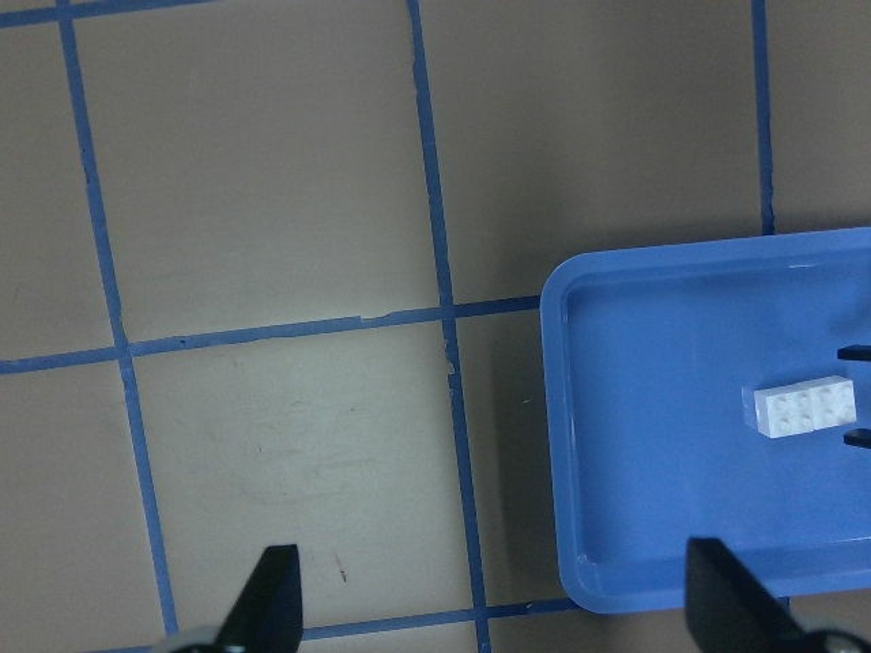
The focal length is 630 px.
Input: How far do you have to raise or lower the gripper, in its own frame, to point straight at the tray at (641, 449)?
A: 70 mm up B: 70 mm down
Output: B
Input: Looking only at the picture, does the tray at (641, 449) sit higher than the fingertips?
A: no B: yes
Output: B
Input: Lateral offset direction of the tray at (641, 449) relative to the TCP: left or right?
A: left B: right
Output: B
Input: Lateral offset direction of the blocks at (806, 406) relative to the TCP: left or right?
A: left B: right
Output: B
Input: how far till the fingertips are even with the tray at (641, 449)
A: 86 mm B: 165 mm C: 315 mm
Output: C
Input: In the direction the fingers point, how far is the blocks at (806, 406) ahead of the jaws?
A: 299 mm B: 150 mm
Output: A
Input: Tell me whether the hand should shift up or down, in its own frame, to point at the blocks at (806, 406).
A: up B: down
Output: B
